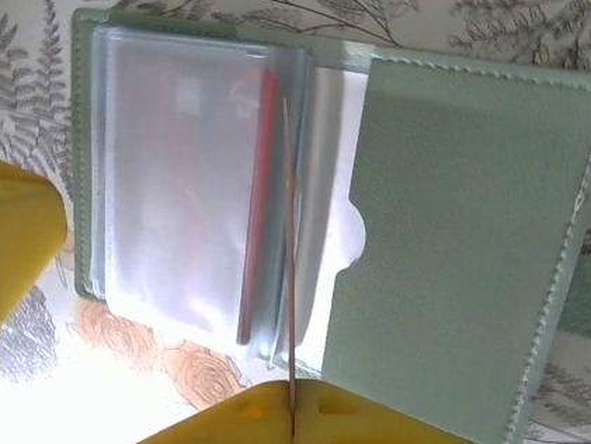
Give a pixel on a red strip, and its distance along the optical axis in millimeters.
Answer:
(259, 212), 158 millimeters

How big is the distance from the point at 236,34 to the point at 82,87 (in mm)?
58

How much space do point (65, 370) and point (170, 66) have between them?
0.146 metres

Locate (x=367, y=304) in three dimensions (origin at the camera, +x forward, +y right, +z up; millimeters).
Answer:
(156, 20, -23)

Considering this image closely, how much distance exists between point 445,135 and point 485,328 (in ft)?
0.167

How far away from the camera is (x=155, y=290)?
0.591 ft

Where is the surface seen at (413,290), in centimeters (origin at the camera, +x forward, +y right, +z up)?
(14.9, 3.2, -1.8)

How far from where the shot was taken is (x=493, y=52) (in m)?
0.133

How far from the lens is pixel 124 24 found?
6.71 inches

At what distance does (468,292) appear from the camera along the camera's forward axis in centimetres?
14.3

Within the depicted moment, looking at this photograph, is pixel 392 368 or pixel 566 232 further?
pixel 392 368

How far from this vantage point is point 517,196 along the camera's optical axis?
132mm

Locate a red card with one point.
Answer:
(291, 242)

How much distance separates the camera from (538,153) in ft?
0.419

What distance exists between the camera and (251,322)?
170 millimetres

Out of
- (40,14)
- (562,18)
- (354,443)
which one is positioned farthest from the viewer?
(40,14)

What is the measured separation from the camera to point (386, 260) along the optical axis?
0.492ft

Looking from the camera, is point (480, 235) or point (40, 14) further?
point (40, 14)

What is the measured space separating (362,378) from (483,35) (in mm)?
100
